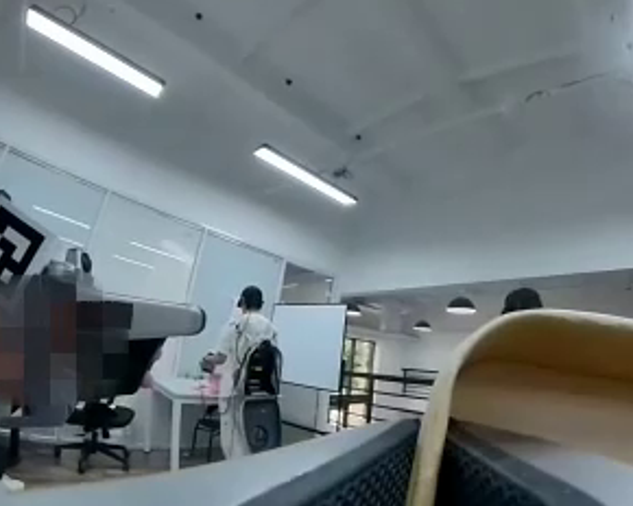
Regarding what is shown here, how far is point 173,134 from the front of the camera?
408.8cm

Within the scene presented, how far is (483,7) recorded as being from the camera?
207.3 centimetres

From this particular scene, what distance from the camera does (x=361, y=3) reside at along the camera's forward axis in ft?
7.991

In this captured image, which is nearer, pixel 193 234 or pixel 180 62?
pixel 180 62

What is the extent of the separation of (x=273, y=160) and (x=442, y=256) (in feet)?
7.522

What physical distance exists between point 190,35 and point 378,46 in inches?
72.34

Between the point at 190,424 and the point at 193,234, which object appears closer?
the point at 190,424

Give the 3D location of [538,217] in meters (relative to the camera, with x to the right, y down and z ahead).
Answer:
(2.443, -0.440, 3.138)

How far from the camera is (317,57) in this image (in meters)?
3.089

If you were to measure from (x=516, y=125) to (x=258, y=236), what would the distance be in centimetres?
347.8

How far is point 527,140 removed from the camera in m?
3.160

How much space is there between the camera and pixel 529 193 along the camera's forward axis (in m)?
3.297

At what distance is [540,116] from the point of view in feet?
9.140

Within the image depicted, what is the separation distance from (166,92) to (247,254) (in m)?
2.147

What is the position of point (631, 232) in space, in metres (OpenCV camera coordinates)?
(3.060, -0.247, 2.292)

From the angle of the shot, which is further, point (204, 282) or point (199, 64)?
point (204, 282)

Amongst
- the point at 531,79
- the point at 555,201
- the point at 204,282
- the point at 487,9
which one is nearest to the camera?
the point at 487,9

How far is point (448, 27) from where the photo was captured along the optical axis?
236.7 cm

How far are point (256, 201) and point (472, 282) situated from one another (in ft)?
9.930

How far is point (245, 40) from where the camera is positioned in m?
3.062

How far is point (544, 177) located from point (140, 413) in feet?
16.787

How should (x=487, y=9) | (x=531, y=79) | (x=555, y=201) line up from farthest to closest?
(x=555, y=201), (x=531, y=79), (x=487, y=9)

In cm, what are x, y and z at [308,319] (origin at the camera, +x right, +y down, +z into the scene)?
(-10.0, 74.3, 377.6)
